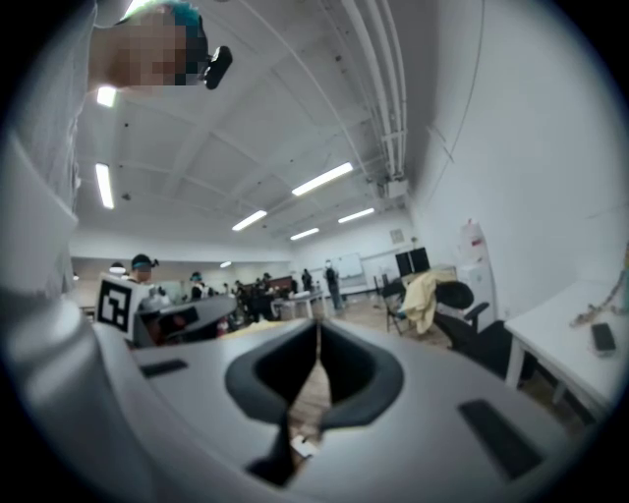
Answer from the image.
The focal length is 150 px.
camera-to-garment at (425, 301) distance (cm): 56
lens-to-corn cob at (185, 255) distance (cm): not visible
